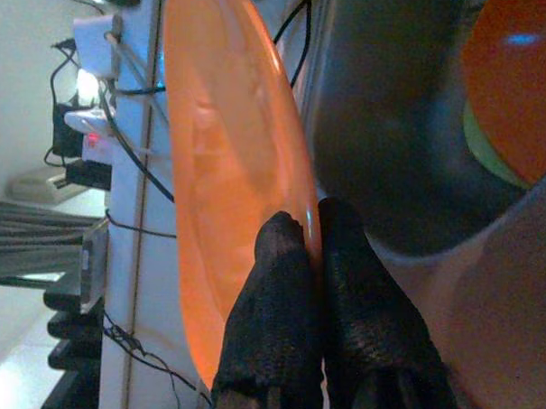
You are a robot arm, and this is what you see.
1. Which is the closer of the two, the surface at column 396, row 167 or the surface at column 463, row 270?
The surface at column 463, row 270.
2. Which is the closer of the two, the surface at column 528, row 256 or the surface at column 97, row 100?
The surface at column 528, row 256.
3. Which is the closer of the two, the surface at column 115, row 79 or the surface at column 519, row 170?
The surface at column 519, row 170.
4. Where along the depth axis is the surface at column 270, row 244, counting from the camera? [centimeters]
7.9cm.
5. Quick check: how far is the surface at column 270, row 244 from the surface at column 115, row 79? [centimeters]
45.3cm.
